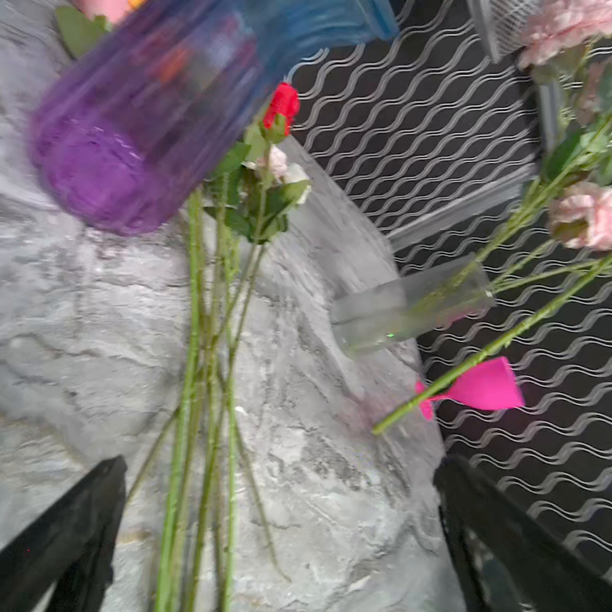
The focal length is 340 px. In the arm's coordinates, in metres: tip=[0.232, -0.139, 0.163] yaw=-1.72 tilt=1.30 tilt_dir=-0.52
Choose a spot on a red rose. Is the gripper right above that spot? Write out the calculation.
Red rose: pixel (283, 105)
Where the gripper would land: (31, 525)
Gap right in the image ≈ 0.061 m
Gap up in the image ≈ 0.345 m
Image right, in the arm's axes = (cos(yaw), sin(yaw)) = (cos(-1.72), sin(-1.72)) = (-0.149, -0.989)
Image up, in the arm's axes = (-sin(yaw), cos(yaw)) = (0.989, -0.149)
Move = gap right × image right + gap up × image up = 0.061 × (-0.149, -0.989) + 0.345 × (0.989, -0.149) = (0.332, -0.112) m
Target = tip + move = (0.232, -0.139) + (0.332, -0.112) = (0.564, -0.251) m
Distance to move = √(0.332² + (-0.112)²) = 0.350 m
Lined up (within 0.02 m)? 0.350 ≥ 0.02, so no
